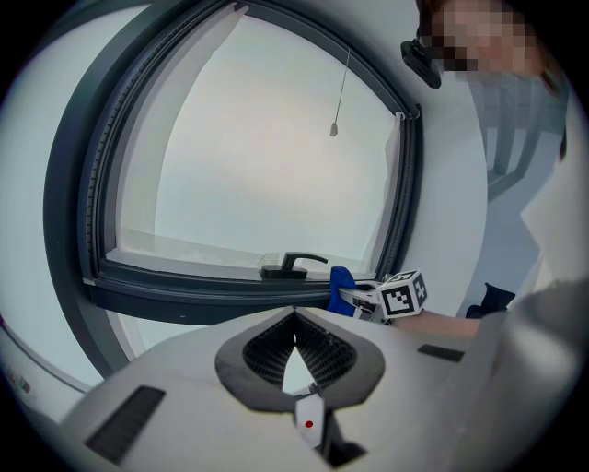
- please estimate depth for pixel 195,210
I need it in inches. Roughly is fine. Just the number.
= 9
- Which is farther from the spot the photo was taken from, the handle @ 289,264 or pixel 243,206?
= handle @ 289,264
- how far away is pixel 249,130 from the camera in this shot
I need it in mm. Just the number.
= 240
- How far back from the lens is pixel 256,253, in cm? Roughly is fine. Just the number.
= 31
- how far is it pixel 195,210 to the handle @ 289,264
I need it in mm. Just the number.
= 230
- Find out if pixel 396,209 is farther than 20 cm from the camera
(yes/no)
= Yes.
